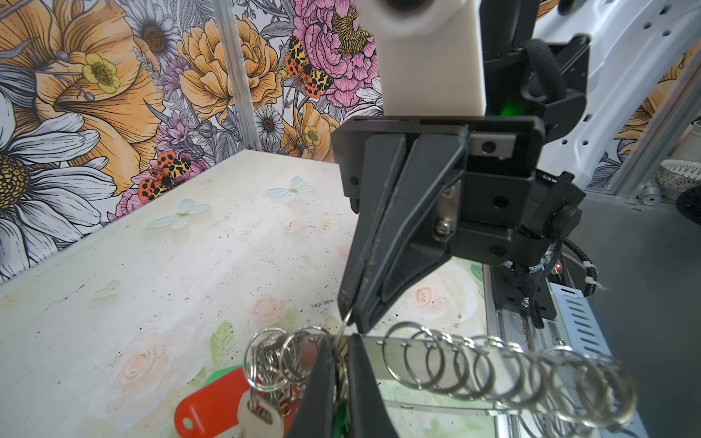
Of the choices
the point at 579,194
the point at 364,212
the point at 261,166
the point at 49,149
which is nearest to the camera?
the point at 364,212

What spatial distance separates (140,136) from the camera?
571mm

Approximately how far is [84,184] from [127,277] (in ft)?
0.803

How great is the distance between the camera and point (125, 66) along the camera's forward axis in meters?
0.520

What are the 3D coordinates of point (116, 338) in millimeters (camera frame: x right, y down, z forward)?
(-291, 155, 318)

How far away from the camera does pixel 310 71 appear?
69.4 centimetres

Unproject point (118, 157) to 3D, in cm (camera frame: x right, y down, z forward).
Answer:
(-48.8, -10.8, 53.8)

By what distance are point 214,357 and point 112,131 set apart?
513 mm

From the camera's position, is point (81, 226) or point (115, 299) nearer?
point (115, 299)

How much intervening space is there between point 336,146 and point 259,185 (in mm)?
528

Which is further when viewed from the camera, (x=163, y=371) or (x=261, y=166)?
(x=261, y=166)

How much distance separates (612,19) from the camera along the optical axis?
0.672ft

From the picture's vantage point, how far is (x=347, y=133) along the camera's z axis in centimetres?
13.4

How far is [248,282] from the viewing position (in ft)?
1.259

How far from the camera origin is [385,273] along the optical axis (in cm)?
9.0

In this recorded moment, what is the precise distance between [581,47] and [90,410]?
0.548 m

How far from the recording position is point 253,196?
1.923ft
